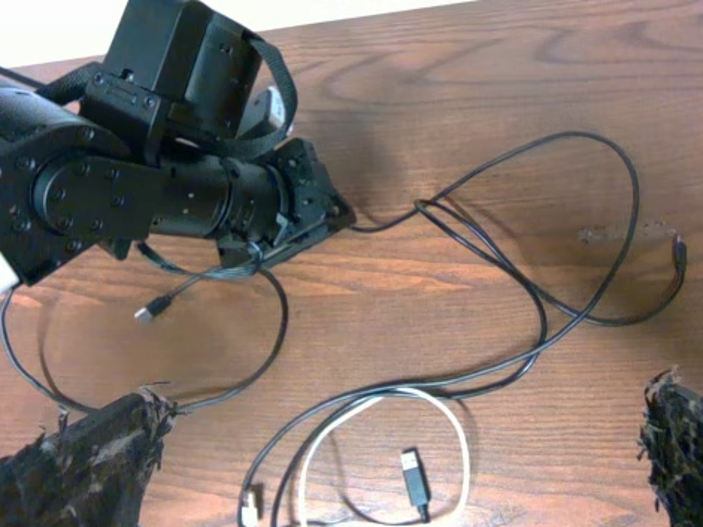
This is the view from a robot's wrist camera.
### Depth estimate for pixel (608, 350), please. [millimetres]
approx. 378 millimetres

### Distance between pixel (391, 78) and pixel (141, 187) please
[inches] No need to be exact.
approx. 15 inches

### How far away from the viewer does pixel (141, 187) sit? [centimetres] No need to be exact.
approx. 23 centimetres

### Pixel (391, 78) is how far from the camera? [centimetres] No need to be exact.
approx. 54 centimetres

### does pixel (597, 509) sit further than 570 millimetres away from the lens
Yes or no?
no

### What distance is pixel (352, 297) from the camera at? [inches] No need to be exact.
approx. 18 inches

